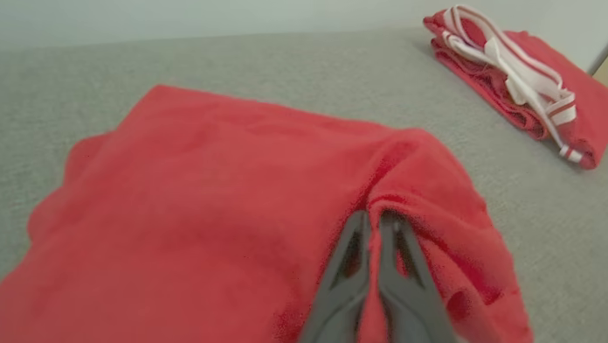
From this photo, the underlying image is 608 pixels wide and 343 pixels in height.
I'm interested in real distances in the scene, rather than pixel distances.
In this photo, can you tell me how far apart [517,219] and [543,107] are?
12.5 cm

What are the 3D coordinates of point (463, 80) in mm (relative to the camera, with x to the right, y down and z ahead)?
(143, -82, 371)

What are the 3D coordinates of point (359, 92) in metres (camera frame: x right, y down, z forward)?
(0.041, -0.058, 0.312)

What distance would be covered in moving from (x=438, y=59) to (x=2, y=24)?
37.6cm

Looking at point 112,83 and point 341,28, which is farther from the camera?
point 341,28

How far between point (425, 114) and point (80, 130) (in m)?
0.22

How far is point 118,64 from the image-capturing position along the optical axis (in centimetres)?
28.1

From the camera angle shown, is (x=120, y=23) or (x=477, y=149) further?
(x=120, y=23)

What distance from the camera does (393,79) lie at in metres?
0.34

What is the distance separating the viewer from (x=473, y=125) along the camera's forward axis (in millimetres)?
314

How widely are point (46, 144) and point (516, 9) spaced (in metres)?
0.81

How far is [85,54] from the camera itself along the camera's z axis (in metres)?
0.28

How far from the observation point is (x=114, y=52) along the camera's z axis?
11.55 inches

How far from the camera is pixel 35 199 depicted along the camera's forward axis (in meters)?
0.19

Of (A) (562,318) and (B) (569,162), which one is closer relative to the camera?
(A) (562,318)

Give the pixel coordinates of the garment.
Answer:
[176, 227]

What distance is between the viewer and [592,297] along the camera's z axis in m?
0.21

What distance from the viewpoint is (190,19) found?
47.2 cm
